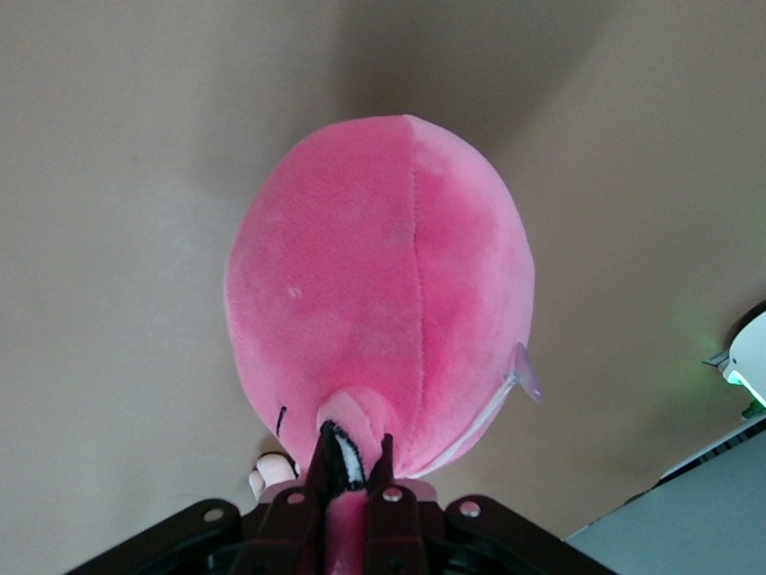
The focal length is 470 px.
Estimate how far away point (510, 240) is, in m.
0.172
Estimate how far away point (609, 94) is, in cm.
34.5
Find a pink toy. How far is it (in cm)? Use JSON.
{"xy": [381, 270], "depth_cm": 15.6}
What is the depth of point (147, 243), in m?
0.400
